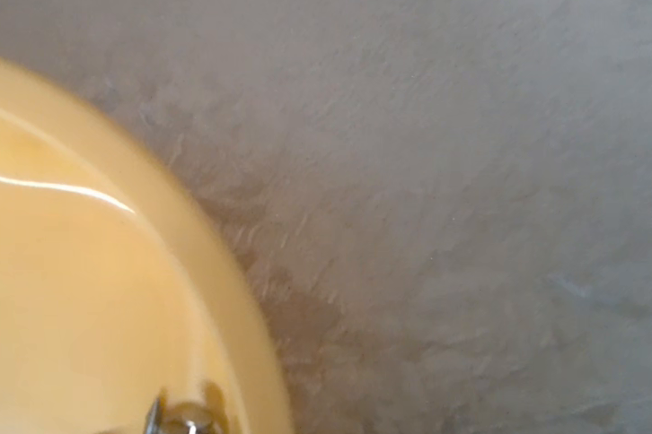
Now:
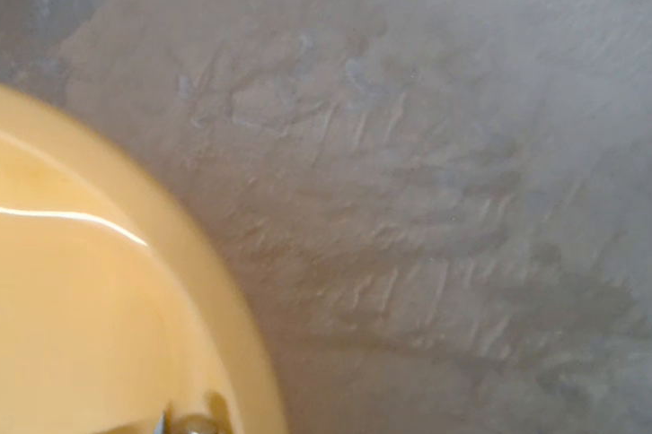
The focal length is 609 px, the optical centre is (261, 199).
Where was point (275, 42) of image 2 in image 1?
[85, 84]
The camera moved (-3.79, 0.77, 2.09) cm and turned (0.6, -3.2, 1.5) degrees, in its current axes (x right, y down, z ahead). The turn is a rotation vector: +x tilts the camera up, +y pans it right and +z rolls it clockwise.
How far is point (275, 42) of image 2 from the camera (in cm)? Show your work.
In image 1: (85, 84)
Lens distortion: small, but non-square pixels can throw off triangulation
Depth ≈ 12.9 cm
